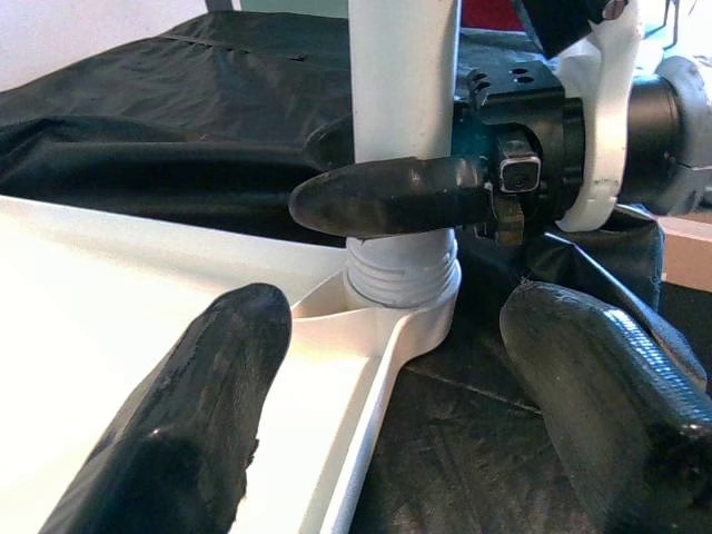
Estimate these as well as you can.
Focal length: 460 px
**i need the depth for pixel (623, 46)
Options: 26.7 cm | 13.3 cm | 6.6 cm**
13.3 cm

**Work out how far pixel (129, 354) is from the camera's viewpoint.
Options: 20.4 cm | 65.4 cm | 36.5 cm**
20.4 cm

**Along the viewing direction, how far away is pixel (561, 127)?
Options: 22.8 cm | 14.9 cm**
14.9 cm

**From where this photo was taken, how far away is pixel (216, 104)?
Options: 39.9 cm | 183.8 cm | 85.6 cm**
39.9 cm

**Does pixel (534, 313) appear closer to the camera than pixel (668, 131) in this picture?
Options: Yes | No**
Yes

